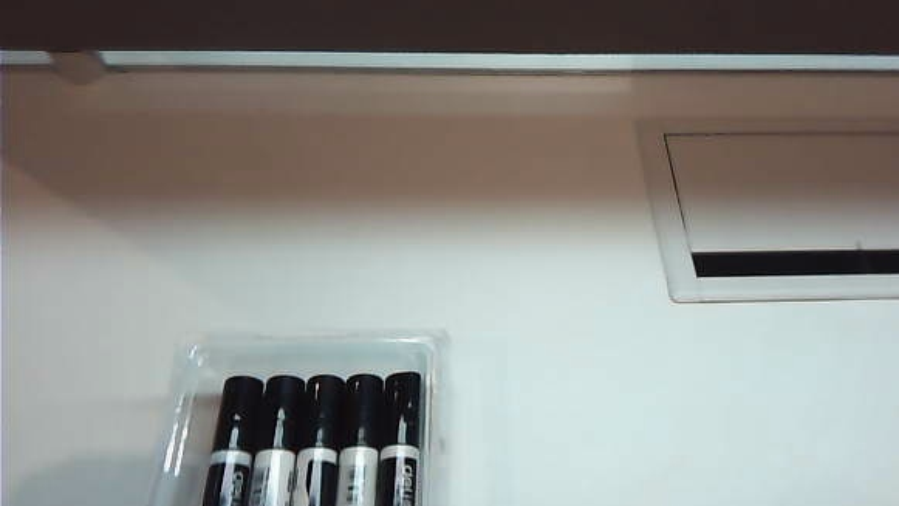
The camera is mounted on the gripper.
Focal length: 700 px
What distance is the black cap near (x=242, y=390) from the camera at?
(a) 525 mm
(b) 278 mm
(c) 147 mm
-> b
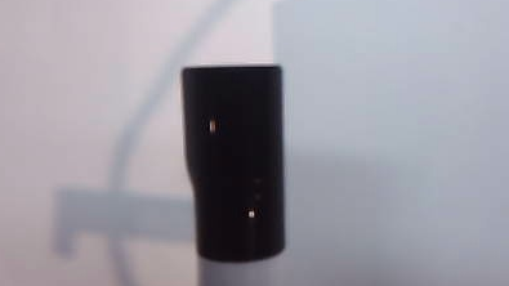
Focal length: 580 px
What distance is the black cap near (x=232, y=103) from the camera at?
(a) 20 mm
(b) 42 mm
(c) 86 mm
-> c
